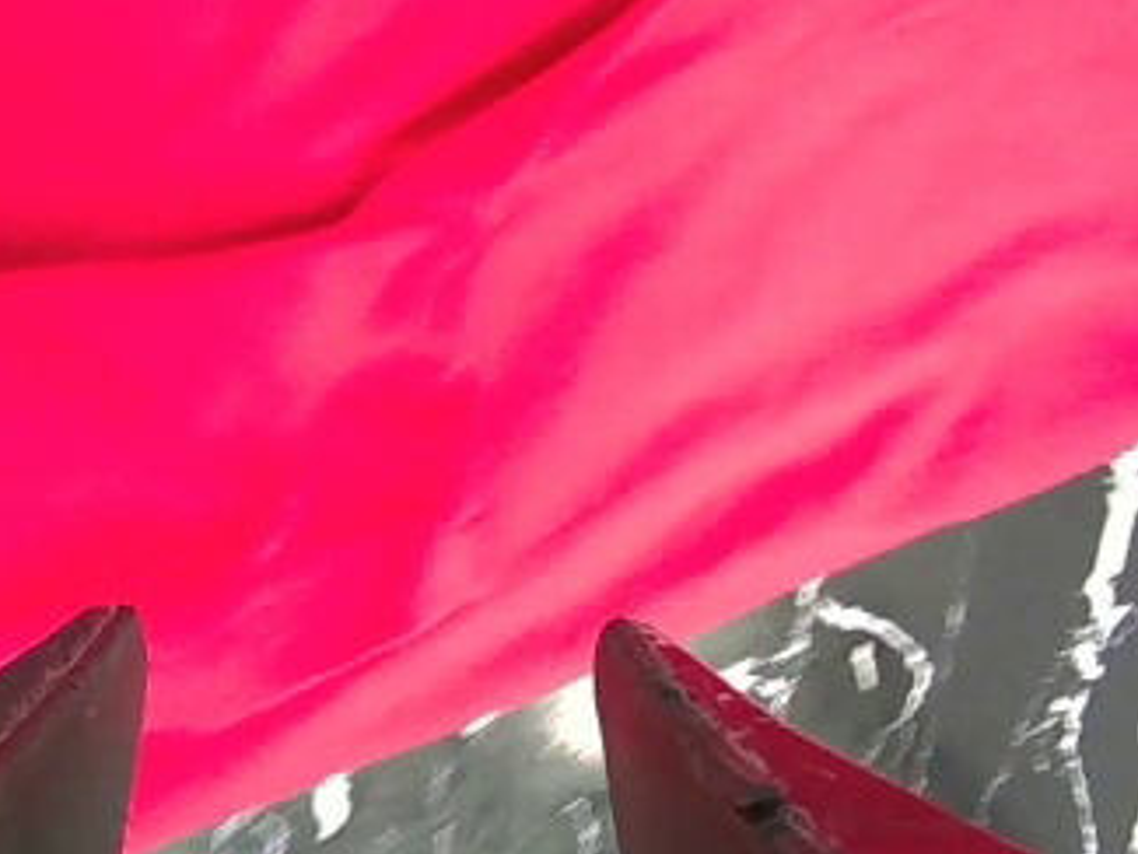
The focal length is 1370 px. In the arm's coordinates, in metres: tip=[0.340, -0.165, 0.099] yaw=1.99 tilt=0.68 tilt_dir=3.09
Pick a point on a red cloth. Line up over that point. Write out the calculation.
Red cloth: pixel (386, 159)
Spot straight below the gripper: (203, 472)
Error right in the image ≈ 0.032 m
Error up in the image ≈ 0.049 m
Image right, in the arm's axes = (cos(yaw), sin(yaw)) = (cos(1.99), sin(1.99)) = (-0.407, 0.913)
Image up, in the arm's axes = (-sin(yaw), cos(yaw)) = (-0.913, -0.407)
Move = error right · image right + error up · image up = 0.032 · (-0.407, 0.913) + 0.049 · (-0.913, -0.407) = (-0.058, 0.009) m
Goal = tip + move = (0.340, -0.165) + (-0.058, 0.009) = (0.282, -0.156) m
Length of the move = √((-0.058)² + 0.009²) = 0.059 m
Lined up already (within 0.02 m)? 0.059 ≥ 0.02, so no
